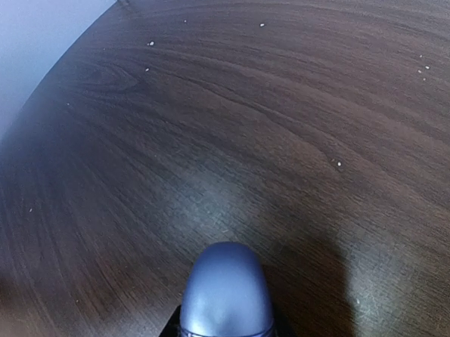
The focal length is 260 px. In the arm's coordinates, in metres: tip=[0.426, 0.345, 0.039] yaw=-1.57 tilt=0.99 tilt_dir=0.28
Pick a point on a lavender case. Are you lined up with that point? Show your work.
Lavender case: at (225, 298)
Where the gripper would land if lowered straight down: (225, 316)
Gap right in the image ≈ 0.011 m
Gap up in the image ≈ 0.006 m
Image right, in the arm's axes = (cos(yaw), sin(yaw)) = (cos(-1.57), sin(-1.57)) = (0.001, -1.000)
Image up, in the arm's axes = (-sin(yaw), cos(yaw)) = (1.000, 0.001)
Move = gap right · image right + gap up · image up = 0.011 · (0.001, -1.000) + 0.006 · (1.000, 0.001) = (0.006, -0.011) m
New position = tip + move = (0.426, 0.345) + (0.006, -0.011) = (0.432, 0.334) m
Distance to move = √(0.006² + (-0.011)²) = 0.013 m
Lined up (within 0.02 m)? 0.013 < 0.02, so yes
